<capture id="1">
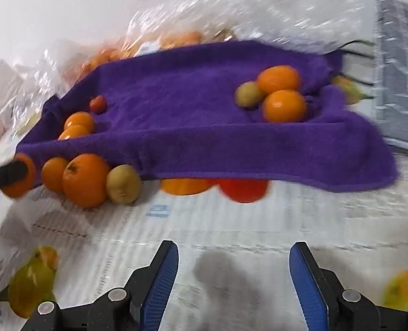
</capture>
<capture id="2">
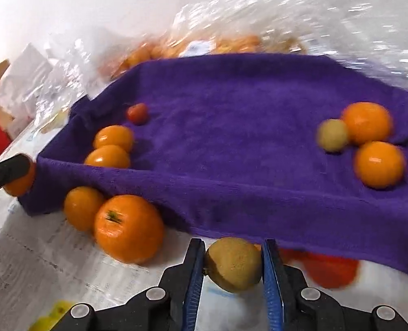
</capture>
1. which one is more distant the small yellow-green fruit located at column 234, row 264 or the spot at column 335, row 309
The small yellow-green fruit located at column 234, row 264
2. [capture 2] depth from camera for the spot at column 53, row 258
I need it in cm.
16.3 cm
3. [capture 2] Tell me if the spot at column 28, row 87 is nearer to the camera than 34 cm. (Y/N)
N
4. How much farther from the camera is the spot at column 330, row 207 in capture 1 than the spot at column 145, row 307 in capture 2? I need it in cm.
7.2 cm
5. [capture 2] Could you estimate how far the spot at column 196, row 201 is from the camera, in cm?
13.6 cm
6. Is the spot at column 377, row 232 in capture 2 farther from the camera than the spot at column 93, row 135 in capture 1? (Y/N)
N
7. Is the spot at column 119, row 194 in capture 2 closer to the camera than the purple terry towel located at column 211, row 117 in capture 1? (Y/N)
Y
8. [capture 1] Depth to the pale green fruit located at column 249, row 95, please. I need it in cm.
21.8 cm
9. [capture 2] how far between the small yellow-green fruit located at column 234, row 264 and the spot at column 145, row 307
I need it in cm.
4.4 cm
